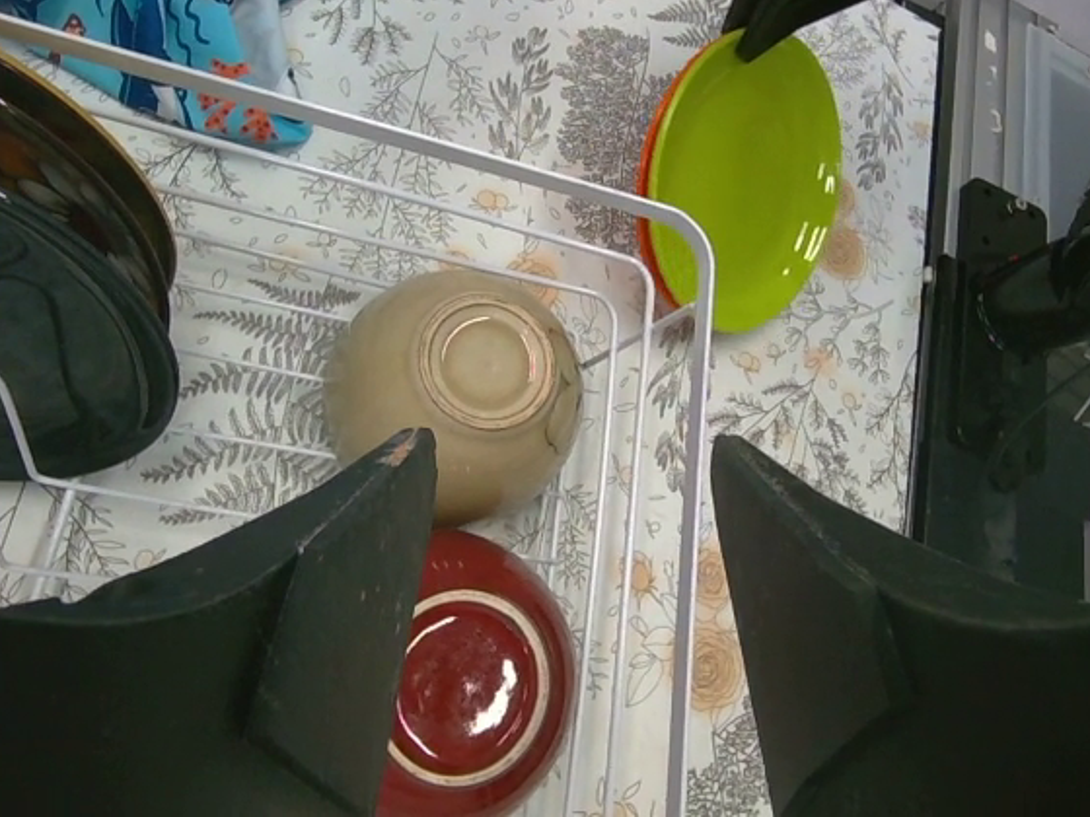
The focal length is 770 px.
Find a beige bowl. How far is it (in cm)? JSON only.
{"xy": [458, 355], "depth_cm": 28.7}
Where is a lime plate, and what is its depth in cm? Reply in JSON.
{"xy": [746, 150], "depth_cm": 40.3}
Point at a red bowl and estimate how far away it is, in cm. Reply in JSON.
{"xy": [487, 681], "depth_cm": 24.9}
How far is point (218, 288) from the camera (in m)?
0.340
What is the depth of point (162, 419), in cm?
25.7
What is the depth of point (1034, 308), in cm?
45.3
